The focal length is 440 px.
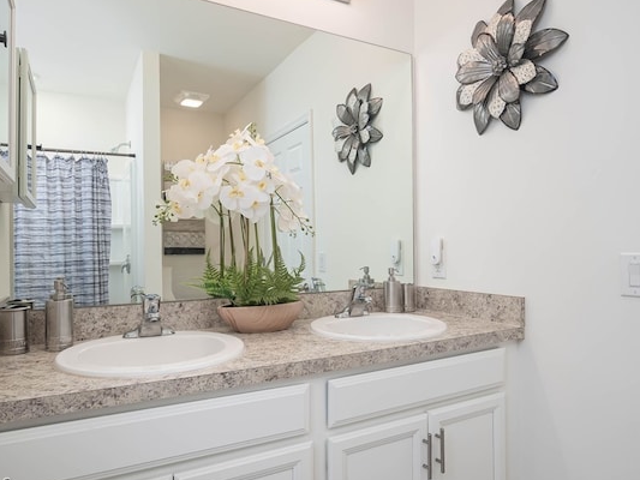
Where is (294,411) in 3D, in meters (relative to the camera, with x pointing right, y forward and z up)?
(-0.06, 1.04, -0.40)

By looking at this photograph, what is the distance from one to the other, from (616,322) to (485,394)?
43 centimetres

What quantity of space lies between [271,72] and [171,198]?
2.13 feet

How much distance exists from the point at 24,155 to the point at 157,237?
43 centimetres

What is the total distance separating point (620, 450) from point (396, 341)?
68 centimetres

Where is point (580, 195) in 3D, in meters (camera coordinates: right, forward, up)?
(0.76, 1.31, 0.13)

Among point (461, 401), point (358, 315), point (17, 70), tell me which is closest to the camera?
point (17, 70)

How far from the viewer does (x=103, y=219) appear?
4.43 ft

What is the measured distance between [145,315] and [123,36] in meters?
0.89

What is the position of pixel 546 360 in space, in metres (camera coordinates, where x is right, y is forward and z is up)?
(0.72, 1.41, -0.38)

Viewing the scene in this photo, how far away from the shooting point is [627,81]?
1.20 meters

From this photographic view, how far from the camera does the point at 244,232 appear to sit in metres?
1.50

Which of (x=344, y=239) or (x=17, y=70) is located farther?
(x=344, y=239)

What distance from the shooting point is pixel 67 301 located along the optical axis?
1.17 meters

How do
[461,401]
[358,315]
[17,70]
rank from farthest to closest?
[358,315] > [461,401] > [17,70]

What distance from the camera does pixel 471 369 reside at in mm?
1349

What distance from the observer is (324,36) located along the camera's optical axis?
1.73 m

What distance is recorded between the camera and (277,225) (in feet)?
5.01

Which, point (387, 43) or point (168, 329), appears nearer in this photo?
point (168, 329)

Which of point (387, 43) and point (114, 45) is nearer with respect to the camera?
point (114, 45)

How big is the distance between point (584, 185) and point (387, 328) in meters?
0.80

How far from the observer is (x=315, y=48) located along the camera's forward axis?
67.4 inches

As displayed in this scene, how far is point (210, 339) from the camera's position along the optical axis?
1.26m
